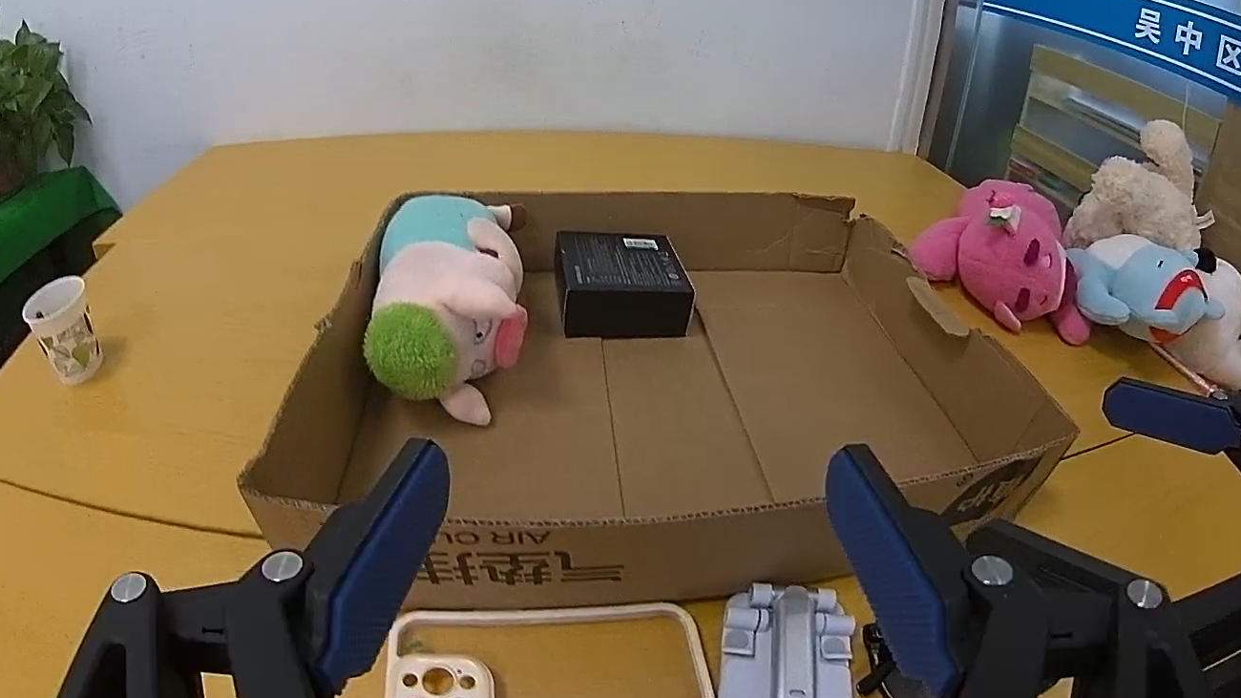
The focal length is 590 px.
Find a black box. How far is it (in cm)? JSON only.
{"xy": [619, 285], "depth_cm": 45.0}
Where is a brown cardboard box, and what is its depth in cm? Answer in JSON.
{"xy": [634, 470], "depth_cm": 35.0}
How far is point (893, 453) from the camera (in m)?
0.372
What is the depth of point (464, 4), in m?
0.848
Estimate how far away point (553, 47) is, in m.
0.913
